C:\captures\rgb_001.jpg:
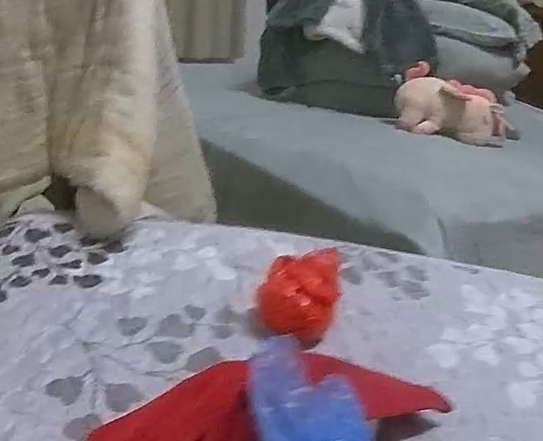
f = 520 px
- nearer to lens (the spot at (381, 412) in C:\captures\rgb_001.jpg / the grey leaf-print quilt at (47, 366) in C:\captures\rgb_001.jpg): the spot at (381, 412) in C:\captures\rgb_001.jpg
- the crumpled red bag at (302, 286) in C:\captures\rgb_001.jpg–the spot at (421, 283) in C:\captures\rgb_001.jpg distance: 6 inches
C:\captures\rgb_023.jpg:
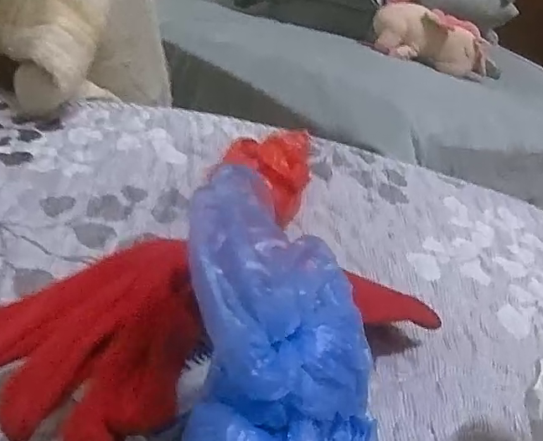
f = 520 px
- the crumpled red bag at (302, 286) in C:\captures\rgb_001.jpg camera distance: 13 inches
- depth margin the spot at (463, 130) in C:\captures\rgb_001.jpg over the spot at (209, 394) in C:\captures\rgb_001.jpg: 41 inches
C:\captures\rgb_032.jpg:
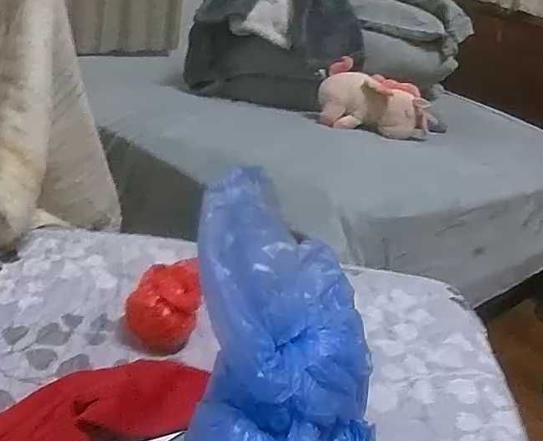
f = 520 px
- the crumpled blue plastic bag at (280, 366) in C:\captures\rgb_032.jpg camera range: 4 inches
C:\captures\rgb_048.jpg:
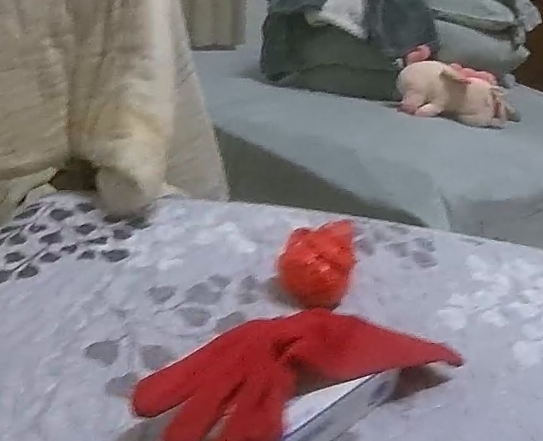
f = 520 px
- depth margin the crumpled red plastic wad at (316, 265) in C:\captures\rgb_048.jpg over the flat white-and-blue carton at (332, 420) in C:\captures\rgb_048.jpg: 5 inches
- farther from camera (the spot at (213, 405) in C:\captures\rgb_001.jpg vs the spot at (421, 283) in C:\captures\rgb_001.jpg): the spot at (421, 283) in C:\captures\rgb_001.jpg
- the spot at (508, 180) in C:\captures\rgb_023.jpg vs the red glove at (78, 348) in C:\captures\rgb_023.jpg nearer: the red glove at (78, 348) in C:\captures\rgb_023.jpg
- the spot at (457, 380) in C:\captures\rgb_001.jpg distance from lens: 12 inches
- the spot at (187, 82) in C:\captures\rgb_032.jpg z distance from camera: 61 inches
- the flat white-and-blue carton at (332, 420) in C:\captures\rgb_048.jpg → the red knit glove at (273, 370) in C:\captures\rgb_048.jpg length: 2 inches
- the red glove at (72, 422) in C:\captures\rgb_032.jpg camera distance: 8 inches
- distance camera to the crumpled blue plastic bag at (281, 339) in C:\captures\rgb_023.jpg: 5 inches
